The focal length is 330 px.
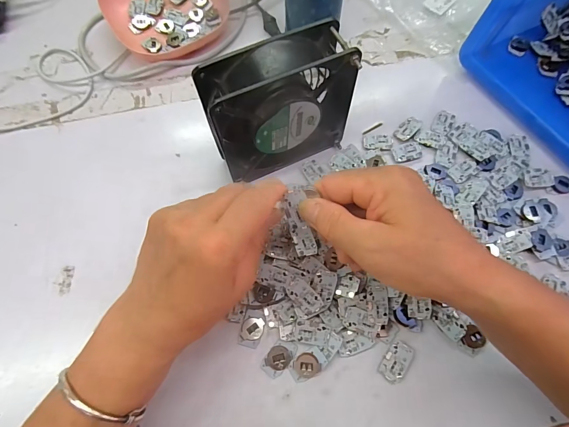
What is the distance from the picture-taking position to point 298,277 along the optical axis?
270mm

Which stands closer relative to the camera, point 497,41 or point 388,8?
point 497,41

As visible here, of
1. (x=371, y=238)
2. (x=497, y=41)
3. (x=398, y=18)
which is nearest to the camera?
(x=371, y=238)

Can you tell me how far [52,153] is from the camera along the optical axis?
0.353 meters

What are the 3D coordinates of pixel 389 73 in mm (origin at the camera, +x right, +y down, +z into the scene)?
(119, -159, 381)

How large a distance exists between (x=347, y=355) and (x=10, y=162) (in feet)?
1.255

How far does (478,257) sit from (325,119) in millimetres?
190

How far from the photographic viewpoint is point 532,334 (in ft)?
0.604

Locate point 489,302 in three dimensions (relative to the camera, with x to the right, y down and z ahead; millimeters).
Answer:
(112, 49, 183)

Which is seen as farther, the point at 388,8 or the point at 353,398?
the point at 388,8

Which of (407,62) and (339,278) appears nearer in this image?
(339,278)

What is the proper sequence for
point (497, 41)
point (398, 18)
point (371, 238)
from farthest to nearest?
point (398, 18) → point (497, 41) → point (371, 238)

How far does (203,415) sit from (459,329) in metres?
0.215

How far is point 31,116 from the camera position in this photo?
1.229 feet

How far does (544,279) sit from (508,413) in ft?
0.370

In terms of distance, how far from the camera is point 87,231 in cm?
32.0

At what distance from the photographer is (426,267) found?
0.598ft

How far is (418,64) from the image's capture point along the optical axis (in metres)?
0.382

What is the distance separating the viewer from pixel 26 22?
431mm

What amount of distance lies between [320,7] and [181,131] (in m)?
0.193

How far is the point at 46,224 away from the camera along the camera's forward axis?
0.320 meters

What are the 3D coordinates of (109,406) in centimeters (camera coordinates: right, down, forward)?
(-10.2, 11.2, 19.5)

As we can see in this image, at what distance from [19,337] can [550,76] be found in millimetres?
556
